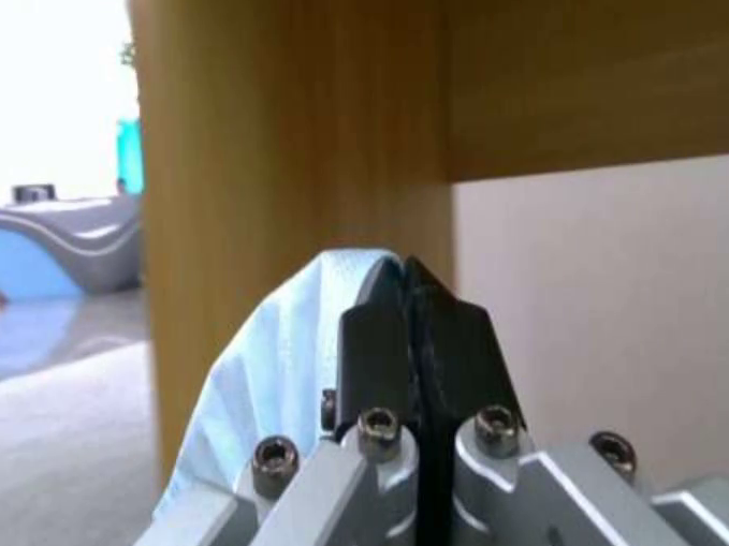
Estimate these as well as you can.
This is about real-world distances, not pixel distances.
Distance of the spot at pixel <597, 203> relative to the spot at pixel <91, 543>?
~1274 millimeters
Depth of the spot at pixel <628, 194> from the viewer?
~751 millimeters
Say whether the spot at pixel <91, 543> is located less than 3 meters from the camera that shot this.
Yes
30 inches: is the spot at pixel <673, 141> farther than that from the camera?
No
